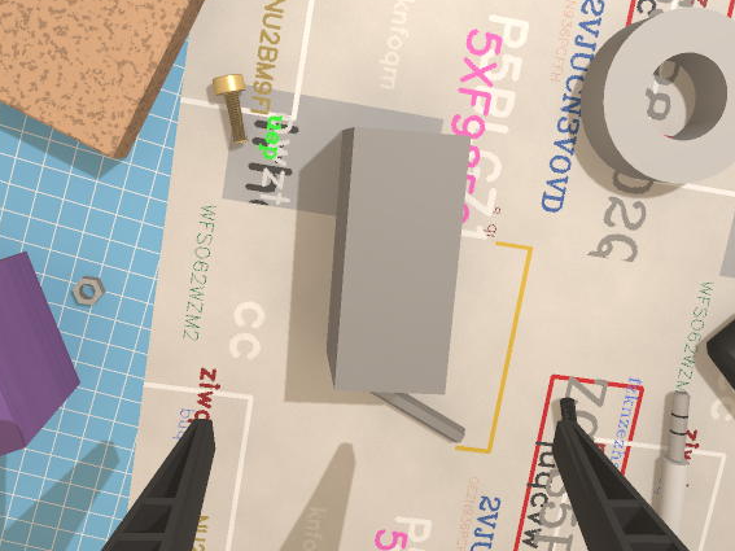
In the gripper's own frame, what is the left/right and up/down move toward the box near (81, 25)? Left: 0.097 m / up: 0.075 m
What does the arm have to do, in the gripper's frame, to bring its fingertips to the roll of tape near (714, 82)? Right: 0.131 m / up: 0.050 m / forward: 0.132 m
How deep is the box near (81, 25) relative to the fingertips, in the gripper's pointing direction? 0.108 m
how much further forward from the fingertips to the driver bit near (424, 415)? 0.083 m
